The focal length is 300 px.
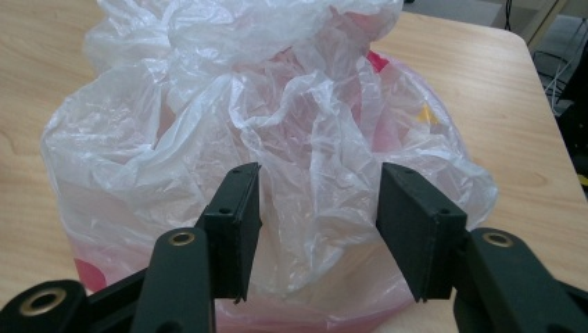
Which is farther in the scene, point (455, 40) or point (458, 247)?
point (455, 40)

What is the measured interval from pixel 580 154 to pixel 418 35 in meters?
1.058

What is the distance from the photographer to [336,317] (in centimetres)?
11.2

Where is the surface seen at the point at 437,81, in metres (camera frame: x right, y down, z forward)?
(0.129, -0.076, 0.268)

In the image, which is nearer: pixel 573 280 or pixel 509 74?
pixel 573 280

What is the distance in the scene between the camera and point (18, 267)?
14.6 centimetres

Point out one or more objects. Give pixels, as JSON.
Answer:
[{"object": "bag", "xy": [312, 160]}]

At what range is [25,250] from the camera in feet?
0.498

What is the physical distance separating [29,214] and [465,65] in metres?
0.355

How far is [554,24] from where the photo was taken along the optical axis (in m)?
1.207

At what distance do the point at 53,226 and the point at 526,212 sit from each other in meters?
0.272

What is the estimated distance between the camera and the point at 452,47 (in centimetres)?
30.9

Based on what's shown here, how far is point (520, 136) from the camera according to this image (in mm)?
226

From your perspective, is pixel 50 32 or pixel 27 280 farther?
pixel 50 32

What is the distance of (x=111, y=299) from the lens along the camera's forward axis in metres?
0.059

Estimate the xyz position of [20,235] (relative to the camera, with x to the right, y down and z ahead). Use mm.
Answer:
(-143, 36, 157)

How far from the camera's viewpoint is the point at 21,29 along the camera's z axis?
0.960ft

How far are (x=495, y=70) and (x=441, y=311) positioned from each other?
0.247m
